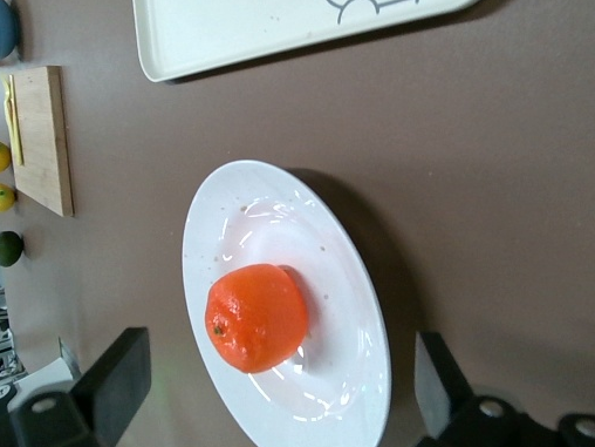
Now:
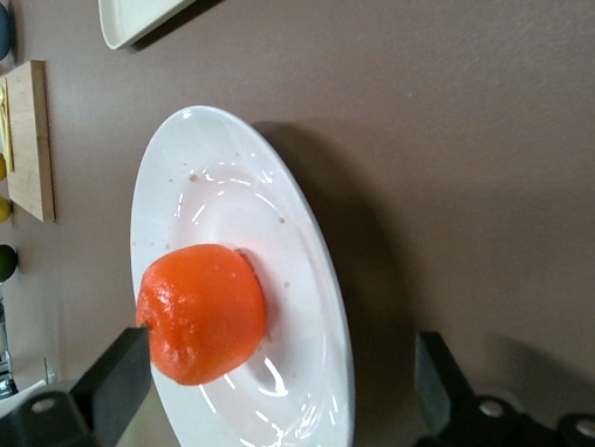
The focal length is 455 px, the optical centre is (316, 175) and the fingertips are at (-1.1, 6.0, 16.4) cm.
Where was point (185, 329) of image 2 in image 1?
[253, 332]
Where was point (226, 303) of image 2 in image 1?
[281, 311]
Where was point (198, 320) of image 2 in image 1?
[261, 325]
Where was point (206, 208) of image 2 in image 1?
[253, 233]
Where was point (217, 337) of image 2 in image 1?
[275, 337]
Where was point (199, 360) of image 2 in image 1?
[262, 355]
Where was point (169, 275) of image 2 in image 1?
[237, 291]
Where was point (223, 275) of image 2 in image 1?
[277, 290]
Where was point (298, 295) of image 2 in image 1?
[336, 305]
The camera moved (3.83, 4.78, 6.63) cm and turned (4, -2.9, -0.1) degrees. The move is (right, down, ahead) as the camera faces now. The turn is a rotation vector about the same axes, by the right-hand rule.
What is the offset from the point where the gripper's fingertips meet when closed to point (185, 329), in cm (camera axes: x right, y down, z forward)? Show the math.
Match in image 1: (253, 332)
Lens distortion: small
With the camera's turn undone = (253, 332) rotated by (-4, 2.9, 0.1) degrees = (275, 367)
Parallax in x = 275 - 185 = 90 px
Pixels from centre = 275 - 316 = -41 px
Depth = (focal length × move right - pixels from centre × move ahead) / parallax = (455 × 3.83 - (-41) × 6.63) / 90 = (1742.65 - (-271.83)) / 90 = 2014.48 / 90 = 22.4 cm
Right of the camera = (x - centre x) × depth / focal length = (185 - 316) × 22.4 / 455 = -6.4 cm
Down from the camera = (y - centre y) × depth / focal length = (329 - 175) × 22.4 / 455 = 7.6 cm
From the fingertips = (right, down, depth) - fingertips = (-6.4, 7.6, 22.4) - (-1.1, 6.0, 16.4) = (-5.3, 1.6, 6.0) cm
Would closing now pinch that exact spot? no
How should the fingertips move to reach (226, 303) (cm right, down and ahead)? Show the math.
Match in image 1: (281, 311)
Lens distortion: small
With the camera's turn undone = (281, 311) rotated by (-4, 2.9, 0.1) degrees = (303, 346)
Parallax in x = 303 - 226 = 77 px
Pixels from centre = 303 - 316 = -13 px
Depth = (focal length × move right - pixels from centre × move ahead) / parallax = (455 × 3.83 - (-13) × 6.63) / 77 = (1742.65 - (-86.19)) / 77 = 1828.84 / 77 = 23.8 cm
Right of the camera = (x - centre x) × depth / focal length = (226 - 316) × 23.8 / 455 = -4.7 cm
Down from the camera = (y - centre y) × depth / focal length = (303 - 175) × 23.8 / 455 = 6.7 cm
From the fingertips = (right, down, depth) - fingertips = (-4.7, 6.7, 23.8) - (-1.1, 6.0, 16.4) = (-3.6, 0.7, 7.4) cm
Would closing now pinch that exact spot? no
